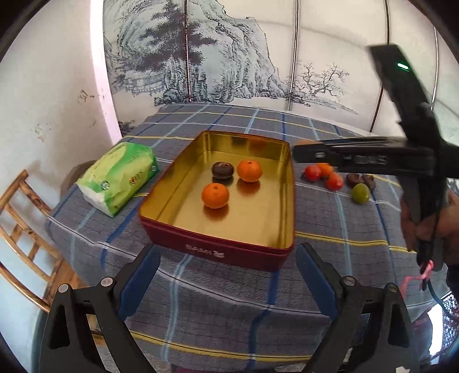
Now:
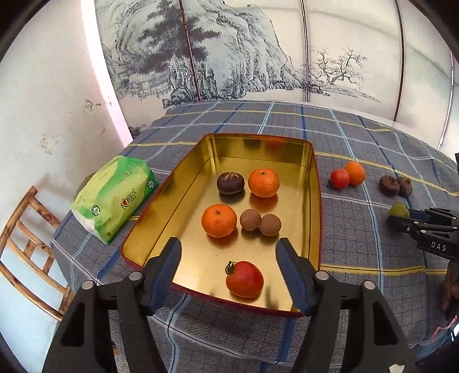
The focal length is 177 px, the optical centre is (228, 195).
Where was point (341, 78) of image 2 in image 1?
[323, 91]
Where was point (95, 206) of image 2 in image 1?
[105, 181]
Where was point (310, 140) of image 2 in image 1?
[288, 142]
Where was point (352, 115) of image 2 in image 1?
[328, 124]
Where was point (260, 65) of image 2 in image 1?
[249, 74]
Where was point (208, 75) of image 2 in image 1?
[200, 78]
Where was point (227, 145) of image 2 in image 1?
[217, 142]
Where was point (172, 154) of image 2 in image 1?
[168, 146]
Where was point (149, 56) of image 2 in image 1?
[147, 55]
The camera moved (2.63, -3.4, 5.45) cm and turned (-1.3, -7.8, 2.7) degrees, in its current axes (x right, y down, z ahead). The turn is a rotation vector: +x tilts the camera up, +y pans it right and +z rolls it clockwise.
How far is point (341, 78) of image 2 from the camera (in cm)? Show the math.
In image 1: (323, 91)
Lens distortion: too large to triangulate
Depth: about 52.0 cm
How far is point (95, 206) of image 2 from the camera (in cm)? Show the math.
In image 1: (105, 181)
Lens distortion: too large to triangulate
Depth: about 19.9 cm
